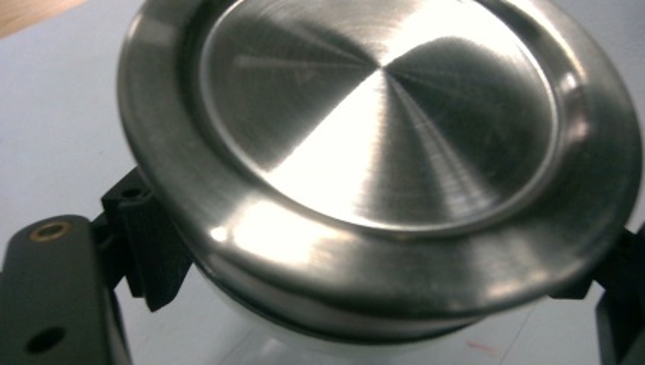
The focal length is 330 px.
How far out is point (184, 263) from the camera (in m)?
0.090

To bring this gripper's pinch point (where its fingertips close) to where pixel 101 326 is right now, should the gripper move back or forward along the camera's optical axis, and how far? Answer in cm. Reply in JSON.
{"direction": "back", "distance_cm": 5.7}

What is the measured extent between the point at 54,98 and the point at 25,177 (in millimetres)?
64

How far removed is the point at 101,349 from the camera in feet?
0.155

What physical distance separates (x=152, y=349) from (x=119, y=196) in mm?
109

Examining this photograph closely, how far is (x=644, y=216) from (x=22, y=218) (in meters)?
0.350

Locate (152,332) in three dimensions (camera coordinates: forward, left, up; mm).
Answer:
(154, 80, -70)

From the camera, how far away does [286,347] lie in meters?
0.152

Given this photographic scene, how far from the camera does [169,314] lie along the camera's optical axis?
6.23 inches

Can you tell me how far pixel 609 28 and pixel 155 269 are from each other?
361 mm

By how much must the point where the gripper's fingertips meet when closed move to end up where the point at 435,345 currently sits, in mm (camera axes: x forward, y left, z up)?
(46, -48, -81)

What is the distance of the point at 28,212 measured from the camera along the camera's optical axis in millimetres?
184

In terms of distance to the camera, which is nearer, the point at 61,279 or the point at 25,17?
the point at 61,279

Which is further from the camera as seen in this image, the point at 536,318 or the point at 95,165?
the point at 95,165

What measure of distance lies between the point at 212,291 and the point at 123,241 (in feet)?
0.313

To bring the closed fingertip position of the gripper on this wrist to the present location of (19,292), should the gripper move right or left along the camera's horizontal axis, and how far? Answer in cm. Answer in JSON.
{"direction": "left", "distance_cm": 5.5}

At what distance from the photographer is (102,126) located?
8.43 inches

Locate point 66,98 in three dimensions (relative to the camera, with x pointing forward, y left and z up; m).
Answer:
(0.226, 0.177, 0.059)

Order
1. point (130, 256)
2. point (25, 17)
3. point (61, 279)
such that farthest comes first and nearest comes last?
point (25, 17) > point (130, 256) > point (61, 279)

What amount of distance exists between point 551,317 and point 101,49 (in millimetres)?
340

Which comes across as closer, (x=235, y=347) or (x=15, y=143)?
(x=235, y=347)

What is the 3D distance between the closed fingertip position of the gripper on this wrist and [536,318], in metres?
0.132

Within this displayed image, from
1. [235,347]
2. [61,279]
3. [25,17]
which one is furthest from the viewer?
[25,17]

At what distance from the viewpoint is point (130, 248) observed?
3.06 inches

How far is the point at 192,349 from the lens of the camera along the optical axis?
0.151 m

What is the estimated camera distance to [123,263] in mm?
78

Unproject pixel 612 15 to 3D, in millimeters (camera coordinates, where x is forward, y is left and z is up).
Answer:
(273, -241, 139)
